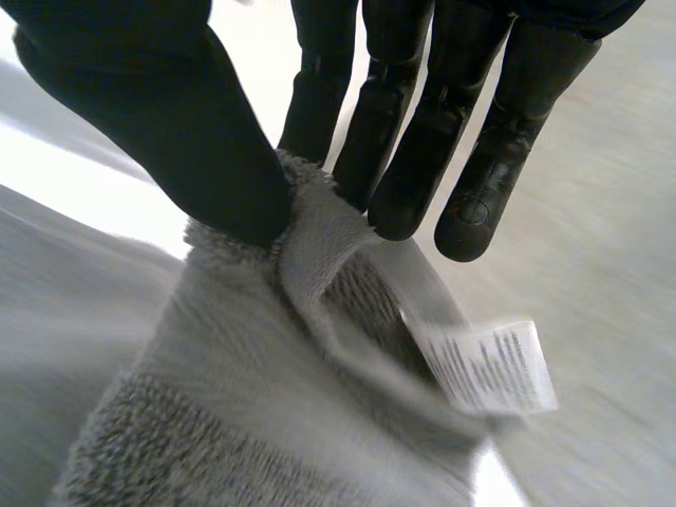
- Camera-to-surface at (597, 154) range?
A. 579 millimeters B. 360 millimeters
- A.
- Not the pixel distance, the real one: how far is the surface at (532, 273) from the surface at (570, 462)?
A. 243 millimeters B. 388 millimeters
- A.
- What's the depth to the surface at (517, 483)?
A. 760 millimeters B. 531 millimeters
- B.
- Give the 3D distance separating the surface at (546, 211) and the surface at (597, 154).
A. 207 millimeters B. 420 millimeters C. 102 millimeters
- C.
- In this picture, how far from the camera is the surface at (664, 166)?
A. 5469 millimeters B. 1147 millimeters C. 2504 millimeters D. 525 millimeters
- D.
